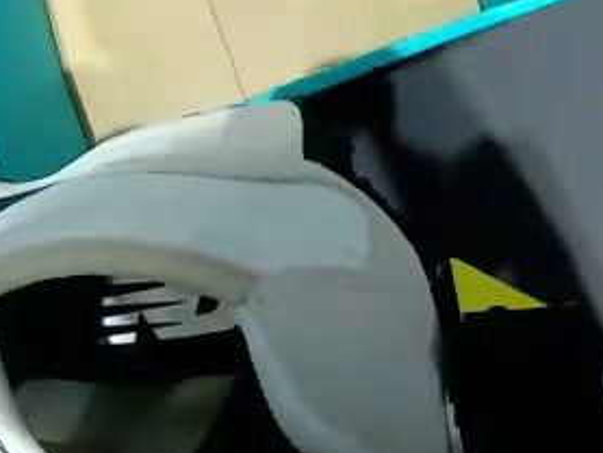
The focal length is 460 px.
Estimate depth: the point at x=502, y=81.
35.2 centimeters, roughly.

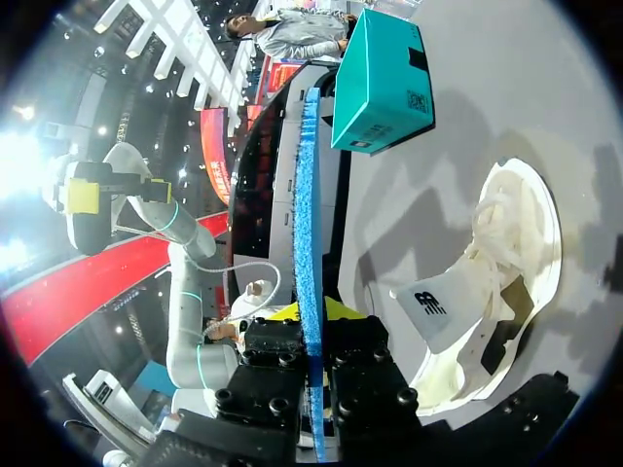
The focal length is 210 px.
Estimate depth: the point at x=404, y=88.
29.4 centimeters, roughly.

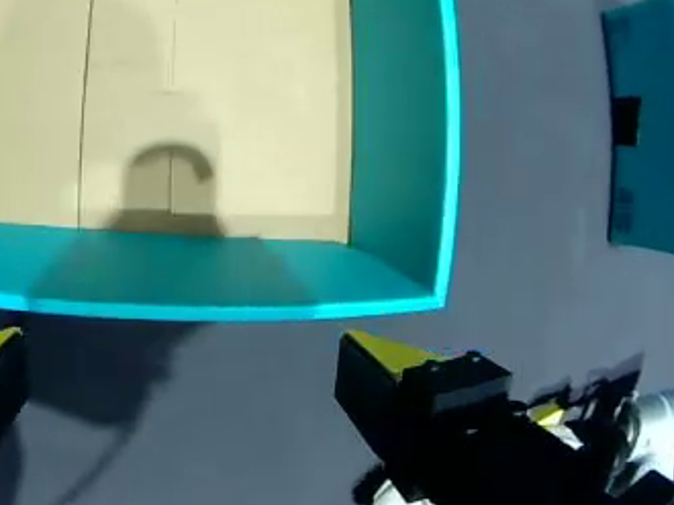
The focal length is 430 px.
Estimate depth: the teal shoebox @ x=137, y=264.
23.0 centimeters, roughly.

